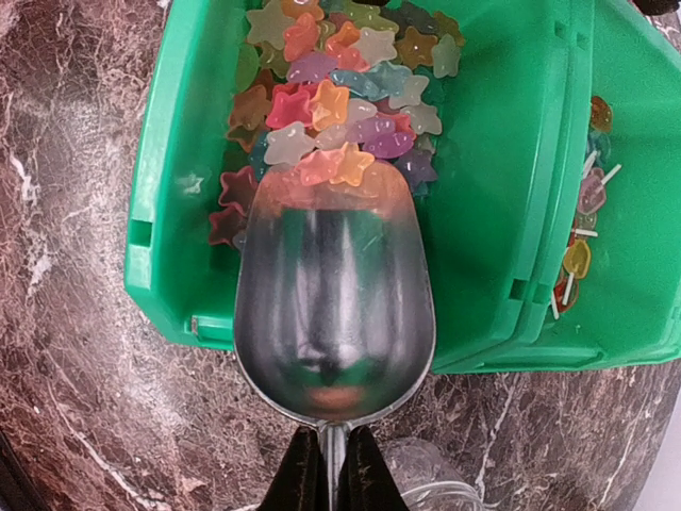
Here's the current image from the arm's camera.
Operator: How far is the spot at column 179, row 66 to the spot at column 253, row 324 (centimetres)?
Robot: Close to 7.2 centimetres.
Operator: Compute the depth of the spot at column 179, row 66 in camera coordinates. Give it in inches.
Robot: Close to 3.1 inches.
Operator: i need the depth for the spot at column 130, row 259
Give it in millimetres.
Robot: Approximately 88 millimetres.
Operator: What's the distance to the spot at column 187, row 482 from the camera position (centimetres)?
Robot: Somewhere near 18.6 centimetres.
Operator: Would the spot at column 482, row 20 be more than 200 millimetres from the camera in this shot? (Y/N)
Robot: N
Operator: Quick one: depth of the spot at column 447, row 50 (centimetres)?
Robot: I'd say 14.1 centimetres.
